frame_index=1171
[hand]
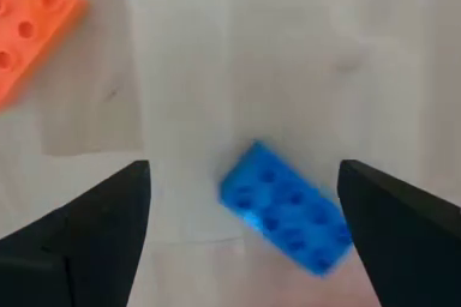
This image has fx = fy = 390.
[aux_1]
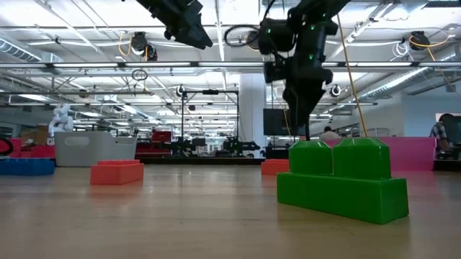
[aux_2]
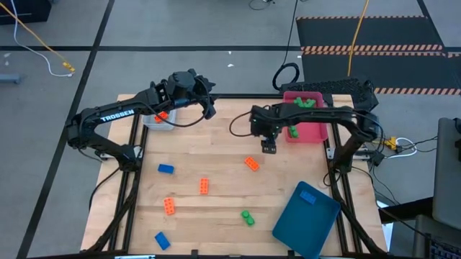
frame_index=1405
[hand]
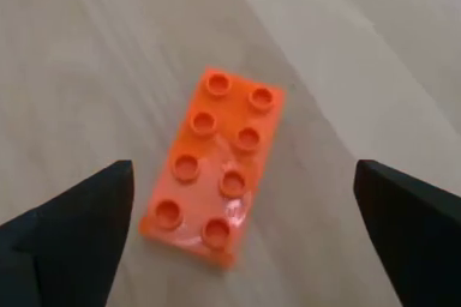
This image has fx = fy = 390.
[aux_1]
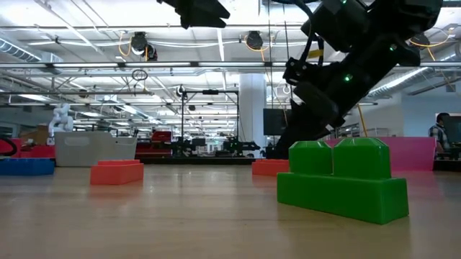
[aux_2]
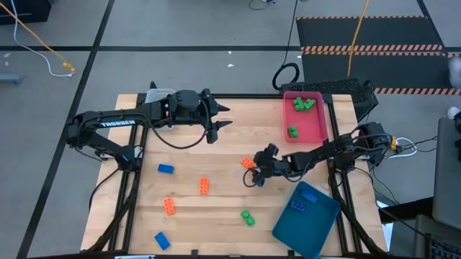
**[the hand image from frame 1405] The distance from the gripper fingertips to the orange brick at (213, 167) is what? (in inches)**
1.0

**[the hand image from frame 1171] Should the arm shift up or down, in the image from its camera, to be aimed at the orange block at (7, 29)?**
up

